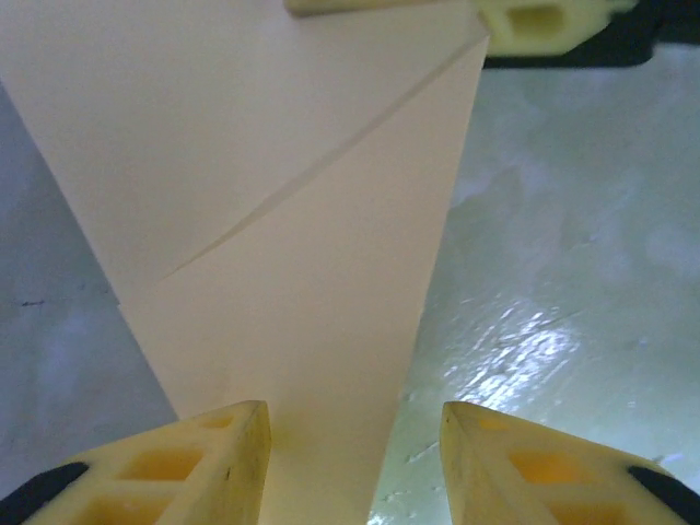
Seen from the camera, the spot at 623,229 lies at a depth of 11.8 cm.
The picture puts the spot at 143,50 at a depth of 11.0 cm.
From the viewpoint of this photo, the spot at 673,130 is 12.1 cm away.
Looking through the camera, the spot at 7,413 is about 10.3 cm away.
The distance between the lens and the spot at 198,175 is 10.9 cm.
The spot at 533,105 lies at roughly 11.8 cm from the camera.
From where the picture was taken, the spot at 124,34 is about 11.0 cm away.
